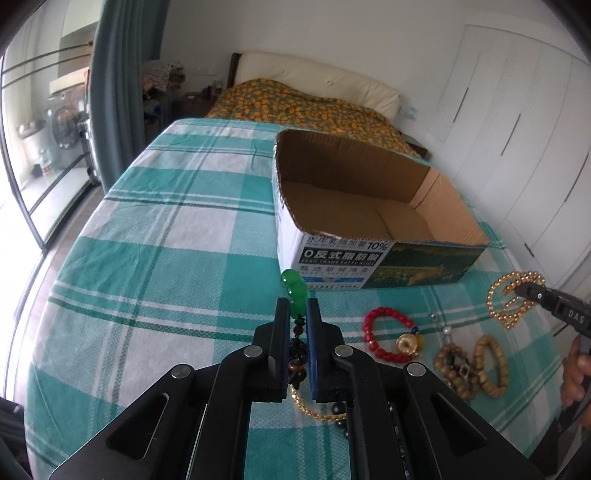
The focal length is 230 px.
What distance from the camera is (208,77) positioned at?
1.797 metres

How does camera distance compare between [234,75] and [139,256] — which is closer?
[139,256]

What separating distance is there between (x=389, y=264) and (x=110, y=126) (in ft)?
5.531

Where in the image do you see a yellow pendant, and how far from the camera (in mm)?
(408,343), 199 mm

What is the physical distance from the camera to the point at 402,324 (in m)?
0.228

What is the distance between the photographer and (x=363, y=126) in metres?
1.865

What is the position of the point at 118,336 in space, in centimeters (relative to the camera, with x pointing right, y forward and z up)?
(-15.6, 15.0, -8.3)

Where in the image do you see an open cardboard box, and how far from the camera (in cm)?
(385,268), 22.5 cm

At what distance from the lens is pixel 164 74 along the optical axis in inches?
55.73

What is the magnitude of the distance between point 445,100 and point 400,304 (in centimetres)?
299.7

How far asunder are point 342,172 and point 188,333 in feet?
1.029

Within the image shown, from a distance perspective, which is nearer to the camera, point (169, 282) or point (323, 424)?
point (323, 424)

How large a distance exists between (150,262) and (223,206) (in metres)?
0.125

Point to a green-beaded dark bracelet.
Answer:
(294, 288)

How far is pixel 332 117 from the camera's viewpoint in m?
1.789

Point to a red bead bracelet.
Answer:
[385, 336]

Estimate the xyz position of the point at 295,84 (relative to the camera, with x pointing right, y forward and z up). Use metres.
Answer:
(-0.004, 1.809, 1.425)

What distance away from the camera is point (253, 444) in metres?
0.121

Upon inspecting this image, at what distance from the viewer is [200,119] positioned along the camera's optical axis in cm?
55.2

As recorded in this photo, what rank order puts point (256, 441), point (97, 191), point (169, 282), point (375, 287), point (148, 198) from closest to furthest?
point (256, 441)
point (169, 282)
point (375, 287)
point (148, 198)
point (97, 191)

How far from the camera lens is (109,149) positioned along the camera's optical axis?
3.625ft
